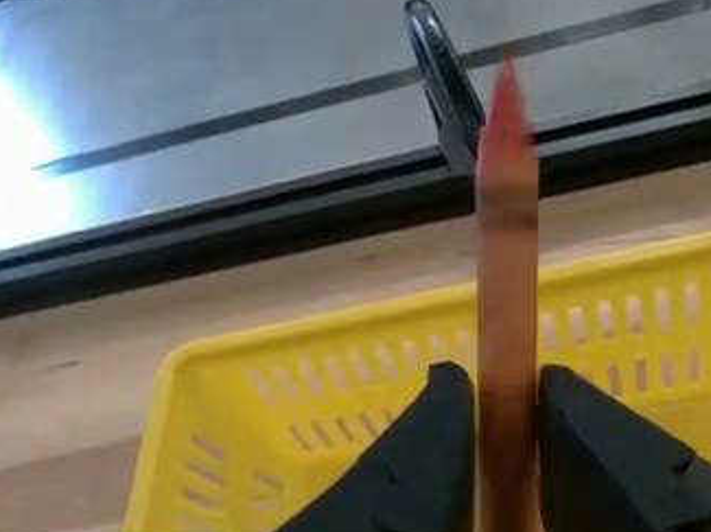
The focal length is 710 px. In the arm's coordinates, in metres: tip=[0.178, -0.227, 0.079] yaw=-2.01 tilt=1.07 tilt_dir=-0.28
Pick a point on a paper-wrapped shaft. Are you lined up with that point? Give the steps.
Paper-wrapped shaft: pixel (504, 349)
Where the gripper would land if it went straight down: (515, 393)
Error right in the picture ≈ 0.003 m
Error up in the picture ≈ -0.003 m
Picture right, in the arm's axes = (cos(yaw), sin(yaw)) = (cos(-2.01), sin(-2.01)) = (-0.425, -0.905)
Picture up, in the arm's axes = (-sin(yaw), cos(yaw)) = (0.905, -0.425)
Move = error right × picture right + error up × picture up = 0.003 × (-0.425, -0.905) + (-0.003) × (0.905, -0.425) = (-0.004, -0.001) m
Goal = tip + move = (0.178, -0.227) + (-0.004, -0.001) = (0.174, -0.228) m
Length of the move = √((-0.004)² + (-0.001)²) = 0.004 m
Lined up (within 0.02 m)? 0.004 < 0.02, so yes
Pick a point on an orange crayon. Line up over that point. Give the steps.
Orange crayon: pixel (510, 209)
Where the gripper would land if it went straight down: (515, 393)
Error right in the picture ≈ 0.007 m
Error up in the picture ≈ 0.009 m
Picture right, in the arm's axes = (cos(yaw), sin(yaw)) = (cos(-2.01), sin(-2.01)) = (-0.425, -0.905)
Picture up, in the arm's axes = (-sin(yaw), cos(yaw)) = (0.905, -0.425)
Move = error right × picture right + error up × picture up = 0.007 × (-0.425, -0.905) + 0.009 × (0.905, -0.425) = (0.005, -0.010) m
Goal = tip + move = (0.178, -0.227) + (0.005, -0.010) = (0.183, -0.237) m
Length of the move = √(0.005² + (-0.010)²) = 0.011 m
Already lined up (within 0.02 m)? 0.011 < 0.02, so yes
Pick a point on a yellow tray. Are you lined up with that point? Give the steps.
Yellow tray: pixel (283, 406)
Where the gripper would land if it went straight down: (515, 393)
Error right in the picture ≈ -0.075 m
Error up in the picture ≈ 0.039 m
Picture right, in the arm's axes = (cos(yaw), sin(yaw)) = (cos(-2.01), sin(-2.01)) = (-0.425, -0.905)
Picture up, in the arm's axes = (-sin(yaw), cos(yaw)) = (0.905, -0.425)
Move = error right × picture right + error up × picture up = -0.075 × (-0.425, -0.905) + 0.039 × (0.905, -0.425) = (0.067, 0.051) m
Goal = tip + move = (0.178, -0.227) + (0.067, 0.051) = (0.245, -0.176) m
Length of the move = √(0.067² + 0.051²) = 0.084 m
Lined up (within 0.02 m)? 0.084 ≥ 0.02, so no
